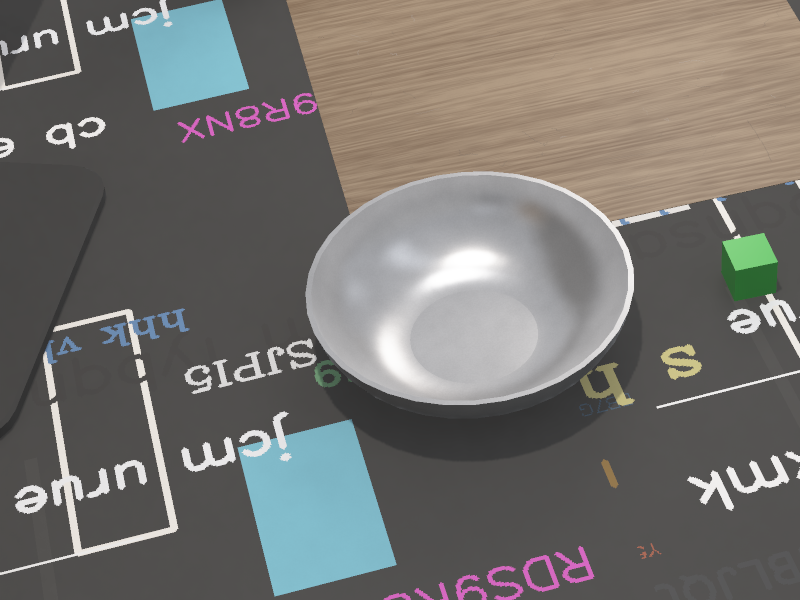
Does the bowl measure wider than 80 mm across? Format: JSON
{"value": true}
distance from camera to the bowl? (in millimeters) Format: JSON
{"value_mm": 1077}
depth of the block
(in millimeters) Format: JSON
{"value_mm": 1044}
